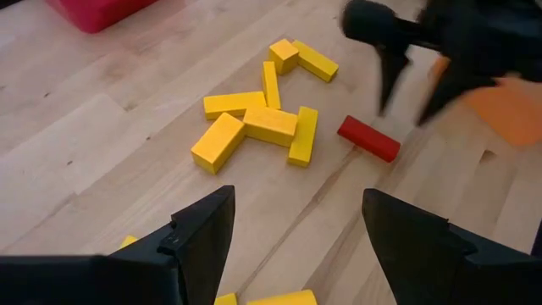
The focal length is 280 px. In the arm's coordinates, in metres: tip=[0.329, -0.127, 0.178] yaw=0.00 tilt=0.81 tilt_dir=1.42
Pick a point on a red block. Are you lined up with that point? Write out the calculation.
Red block: at (373, 141)
Where the gripper would land, going straight down: (255, 253)
Error right in the picture ≈ 0.140 m
Error up in the picture ≈ 0.131 m
Picture right, in the arm's axes = (cos(yaw), sin(yaw)) = (cos(0.00), sin(0.00)) = (1.000, 0.000)
Picture up, in the arm's axes = (-sin(yaw), cos(yaw)) = (0.000, 1.000)
Move = error right × picture right + error up × picture up = 0.140 × (1.000, 0.000) + 0.131 × (0.000, 1.000) = (0.140, 0.131) m
New position = tip + move = (0.329, -0.127) + (0.140, 0.131) = (0.469, 0.004) m
Length of the move = √(0.140² + 0.131²) = 0.192 m
Lined up (within 0.02 m)? 0.192 ≥ 0.02, so no
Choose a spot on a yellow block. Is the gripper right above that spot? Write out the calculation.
Yellow block: at (213, 148)
Where the gripper would land, going straight down: (255, 253)
Error right in the picture ≈ -0.049 m
Error up in the picture ≈ 0.103 m
Picture right, in the arm's axes = (cos(yaw), sin(yaw)) = (cos(0.00), sin(0.00)) = (1.000, 0.000)
Picture up, in the arm's axes = (-sin(yaw), cos(yaw)) = (0.000, 1.000)
Move = error right × picture right + error up × picture up = -0.049 × (1.000, 0.000) + 0.103 × (0.000, 1.000) = (-0.049, 0.103) m
New position = tip + move = (0.329, -0.127) + (-0.049, 0.103) = (0.280, -0.024) m
Length of the move = √((-0.049)² + 0.103²) = 0.114 m
Lined up (within 0.02 m)? 0.114 ≥ 0.02, so no
